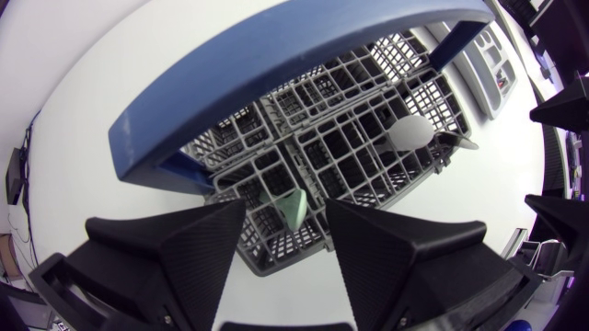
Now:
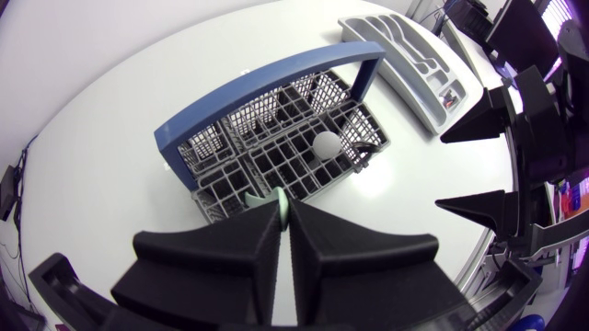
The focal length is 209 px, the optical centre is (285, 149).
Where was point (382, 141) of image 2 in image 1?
[463, 129]
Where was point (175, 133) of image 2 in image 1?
[142, 139]
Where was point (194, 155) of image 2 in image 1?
[208, 138]
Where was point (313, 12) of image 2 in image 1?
out of view
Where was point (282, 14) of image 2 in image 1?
out of view
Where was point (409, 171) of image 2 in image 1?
[464, 158]
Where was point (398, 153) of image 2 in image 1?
hidden
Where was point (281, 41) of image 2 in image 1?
out of view
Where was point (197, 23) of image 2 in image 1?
out of view
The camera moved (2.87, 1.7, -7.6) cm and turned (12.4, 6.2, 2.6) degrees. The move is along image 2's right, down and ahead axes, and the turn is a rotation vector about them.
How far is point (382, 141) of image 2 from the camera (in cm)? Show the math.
Match in image 1: (463, 129)
Lens distortion: too large to triangulate
Depth ≈ 23.6 cm
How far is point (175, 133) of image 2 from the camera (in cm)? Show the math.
Match in image 1: (142, 139)
Lens distortion: too large to triangulate
Depth ≈ 11.1 cm
